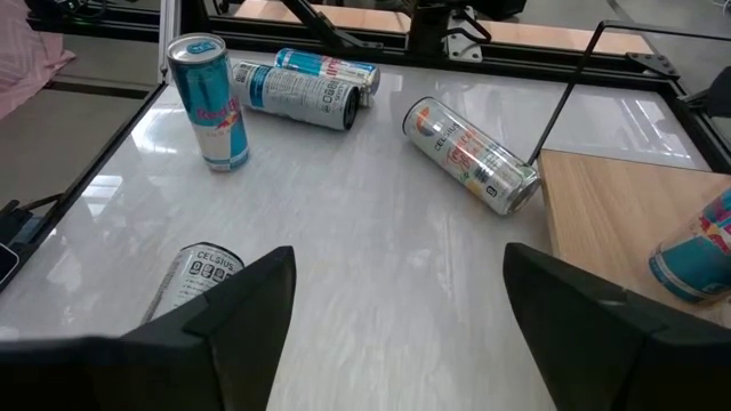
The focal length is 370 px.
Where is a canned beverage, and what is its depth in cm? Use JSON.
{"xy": [491, 171], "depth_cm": 36.5}
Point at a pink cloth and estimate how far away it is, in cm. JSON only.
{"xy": [34, 56], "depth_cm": 185.2}
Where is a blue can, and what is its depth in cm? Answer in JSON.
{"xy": [691, 257], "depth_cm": 26.7}
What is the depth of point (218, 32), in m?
0.584
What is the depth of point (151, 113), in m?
0.480
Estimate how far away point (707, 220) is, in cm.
25.6
